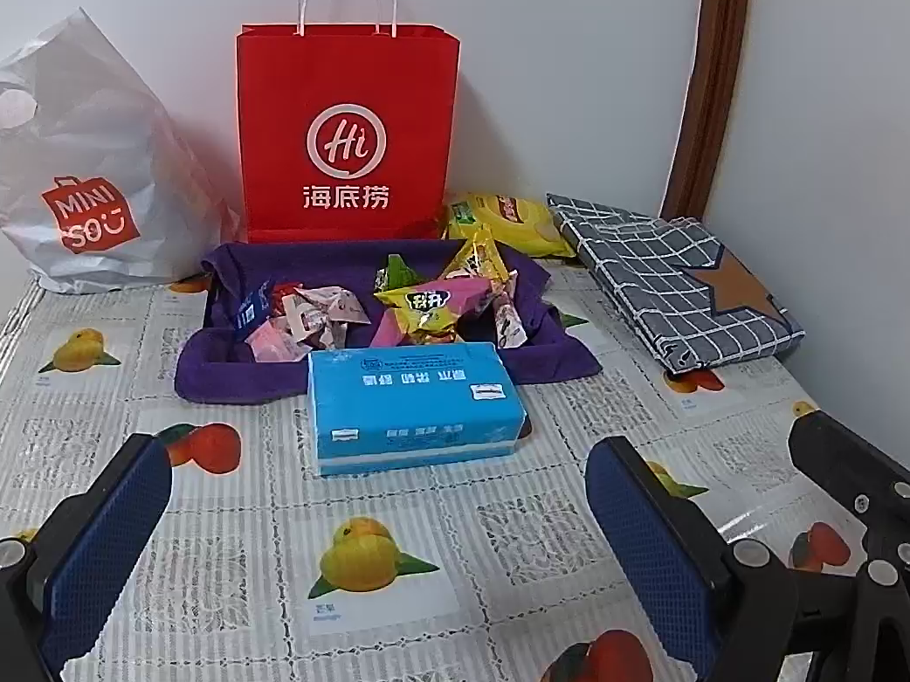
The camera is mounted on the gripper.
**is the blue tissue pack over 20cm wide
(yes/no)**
no

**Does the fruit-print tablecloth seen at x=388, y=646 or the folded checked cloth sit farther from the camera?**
the folded checked cloth

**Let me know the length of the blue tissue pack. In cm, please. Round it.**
15cm

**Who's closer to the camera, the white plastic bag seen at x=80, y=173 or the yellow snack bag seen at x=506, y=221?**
the white plastic bag

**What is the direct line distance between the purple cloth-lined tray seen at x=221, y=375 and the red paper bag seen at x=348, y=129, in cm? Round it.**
29cm

